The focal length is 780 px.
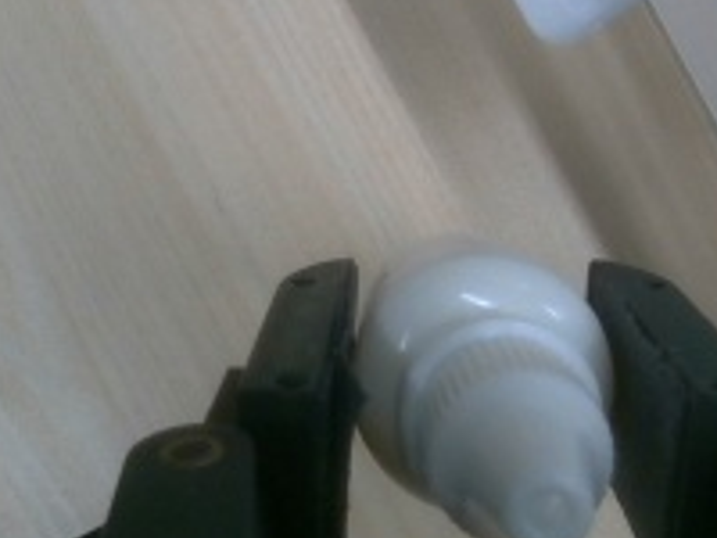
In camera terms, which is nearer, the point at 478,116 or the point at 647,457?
the point at 647,457

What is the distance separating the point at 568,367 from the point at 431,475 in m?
0.018

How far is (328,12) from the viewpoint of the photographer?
16.6 cm

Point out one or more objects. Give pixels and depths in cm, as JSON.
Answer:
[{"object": "small white capped bottle", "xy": [482, 385], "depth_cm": 7.5}]

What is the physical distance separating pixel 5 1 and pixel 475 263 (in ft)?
0.425

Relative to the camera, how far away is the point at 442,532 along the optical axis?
6.83 inches

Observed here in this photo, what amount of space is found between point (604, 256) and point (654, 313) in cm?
8.4

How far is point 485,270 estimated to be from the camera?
90 mm

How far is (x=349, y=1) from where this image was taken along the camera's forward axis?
6.55 inches

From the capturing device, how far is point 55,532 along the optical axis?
176 mm

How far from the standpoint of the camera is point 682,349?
0.080 meters

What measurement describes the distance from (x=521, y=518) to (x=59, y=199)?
13.4cm

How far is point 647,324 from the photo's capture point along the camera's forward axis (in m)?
0.085

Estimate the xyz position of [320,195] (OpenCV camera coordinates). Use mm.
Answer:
(-8, -16, 169)

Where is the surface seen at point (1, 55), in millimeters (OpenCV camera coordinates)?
(-75, -45, 168)

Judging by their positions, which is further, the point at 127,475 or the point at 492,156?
the point at 492,156

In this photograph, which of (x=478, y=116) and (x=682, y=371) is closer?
(x=682, y=371)

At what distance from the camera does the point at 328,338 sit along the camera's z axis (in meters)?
0.086
